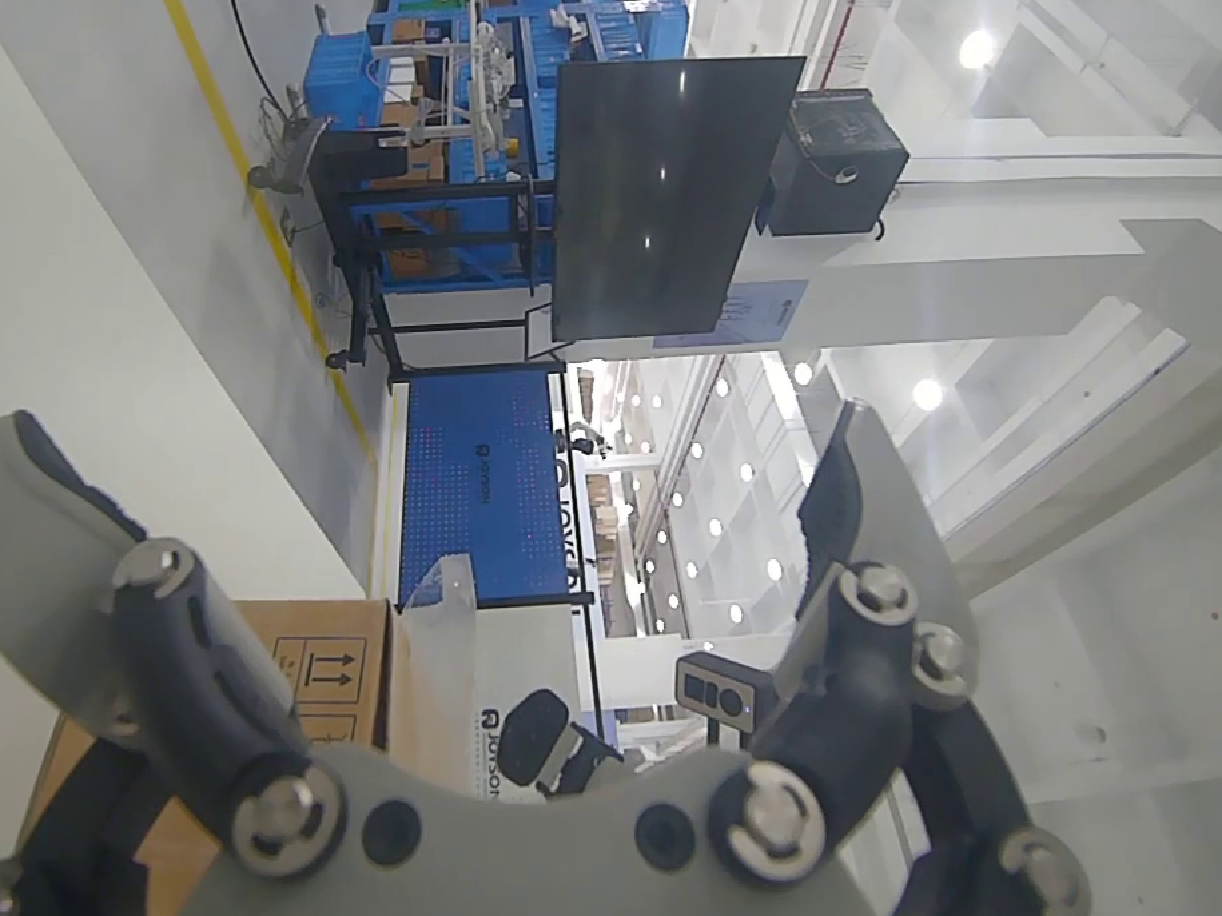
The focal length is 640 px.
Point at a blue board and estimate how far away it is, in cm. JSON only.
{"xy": [478, 447], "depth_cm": 376.3}
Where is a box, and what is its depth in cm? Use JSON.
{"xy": [335, 649], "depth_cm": 30.7}
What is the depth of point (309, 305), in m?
2.603
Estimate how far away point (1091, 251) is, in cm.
336.9
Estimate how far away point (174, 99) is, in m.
1.640
